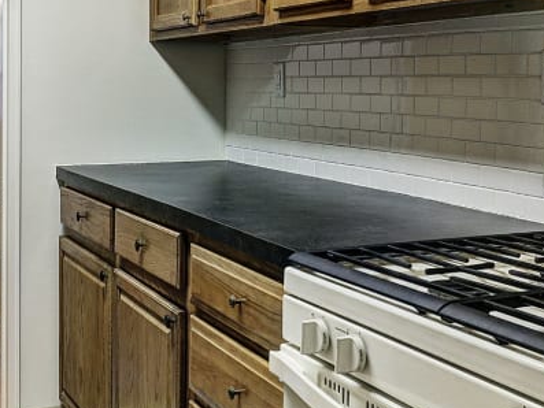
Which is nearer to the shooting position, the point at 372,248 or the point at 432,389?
the point at 432,389

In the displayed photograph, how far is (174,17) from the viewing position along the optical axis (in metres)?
2.99

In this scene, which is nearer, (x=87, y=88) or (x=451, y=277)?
(x=451, y=277)

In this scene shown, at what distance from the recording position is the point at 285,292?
1.55 metres

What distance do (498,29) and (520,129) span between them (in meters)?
0.24

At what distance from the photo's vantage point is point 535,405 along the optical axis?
0.99 meters

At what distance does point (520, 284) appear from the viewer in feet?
4.27

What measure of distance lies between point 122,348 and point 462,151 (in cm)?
103

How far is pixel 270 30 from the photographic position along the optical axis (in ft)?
9.06

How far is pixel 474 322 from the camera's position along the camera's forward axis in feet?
3.57

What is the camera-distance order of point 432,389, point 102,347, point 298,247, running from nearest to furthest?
1. point 432,389
2. point 298,247
3. point 102,347

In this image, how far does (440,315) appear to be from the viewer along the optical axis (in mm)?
1146

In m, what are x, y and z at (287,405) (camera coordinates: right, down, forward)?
(0.02, 0.32, 1.50)

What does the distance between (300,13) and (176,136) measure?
1.08 meters

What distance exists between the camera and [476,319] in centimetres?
109

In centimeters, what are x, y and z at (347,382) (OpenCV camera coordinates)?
(10, 25, 131)

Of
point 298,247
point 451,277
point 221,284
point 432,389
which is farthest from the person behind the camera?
point 221,284

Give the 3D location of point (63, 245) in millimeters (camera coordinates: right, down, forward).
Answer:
(-688, 136, 3024)

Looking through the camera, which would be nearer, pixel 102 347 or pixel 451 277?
pixel 451 277

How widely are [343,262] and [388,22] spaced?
1.09 meters

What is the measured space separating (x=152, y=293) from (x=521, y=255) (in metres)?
1.01

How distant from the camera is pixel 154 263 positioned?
2235 mm

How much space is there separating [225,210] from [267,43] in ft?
3.85
